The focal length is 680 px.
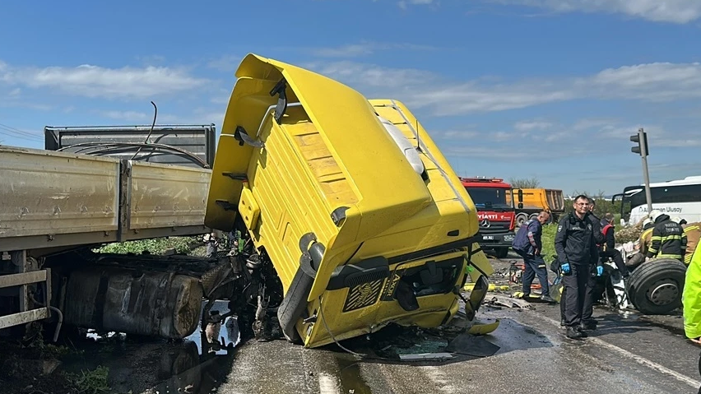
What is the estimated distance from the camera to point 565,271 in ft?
26.2

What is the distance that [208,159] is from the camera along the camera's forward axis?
10.1 m

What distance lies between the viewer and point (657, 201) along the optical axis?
29273 mm

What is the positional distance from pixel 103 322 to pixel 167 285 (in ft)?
2.60

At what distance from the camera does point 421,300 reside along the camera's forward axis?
694cm

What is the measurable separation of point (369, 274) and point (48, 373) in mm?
2809

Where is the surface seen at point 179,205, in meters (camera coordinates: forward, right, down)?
(8.24, -2.07, 0.10)

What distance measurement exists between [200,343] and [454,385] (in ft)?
10.0

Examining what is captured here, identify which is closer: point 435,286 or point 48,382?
point 48,382

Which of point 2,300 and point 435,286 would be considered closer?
point 2,300

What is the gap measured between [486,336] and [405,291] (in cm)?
166

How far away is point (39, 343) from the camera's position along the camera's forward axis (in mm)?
6146

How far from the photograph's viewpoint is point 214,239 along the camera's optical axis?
31.6 ft

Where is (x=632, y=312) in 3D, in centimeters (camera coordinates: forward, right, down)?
(982, 412, 170)

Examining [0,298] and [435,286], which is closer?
[0,298]

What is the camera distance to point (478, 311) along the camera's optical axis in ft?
33.2

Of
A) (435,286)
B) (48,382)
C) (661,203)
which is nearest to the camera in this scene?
(48,382)

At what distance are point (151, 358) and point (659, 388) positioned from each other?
4.60 m

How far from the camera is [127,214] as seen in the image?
6944mm

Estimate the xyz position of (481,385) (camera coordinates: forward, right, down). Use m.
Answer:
(5.63, 1.10, 1.58)

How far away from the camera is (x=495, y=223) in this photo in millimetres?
19964

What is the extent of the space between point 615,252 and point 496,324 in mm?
2995

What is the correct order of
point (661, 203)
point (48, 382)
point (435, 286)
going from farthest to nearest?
1. point (661, 203)
2. point (435, 286)
3. point (48, 382)
